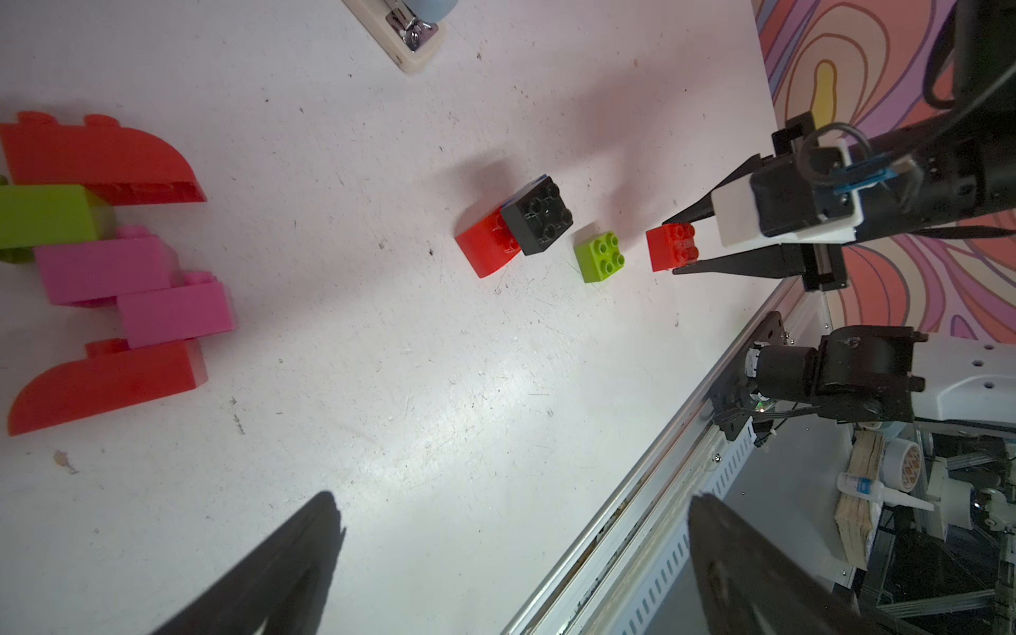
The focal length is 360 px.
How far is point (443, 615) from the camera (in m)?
0.228
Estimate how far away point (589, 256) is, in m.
0.292
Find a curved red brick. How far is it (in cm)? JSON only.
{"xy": [484, 251], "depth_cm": 23.5}
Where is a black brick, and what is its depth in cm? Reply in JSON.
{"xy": [538, 223], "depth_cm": 21.3}
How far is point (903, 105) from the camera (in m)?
0.469
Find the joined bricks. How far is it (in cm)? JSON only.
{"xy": [111, 275], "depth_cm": 12.9}
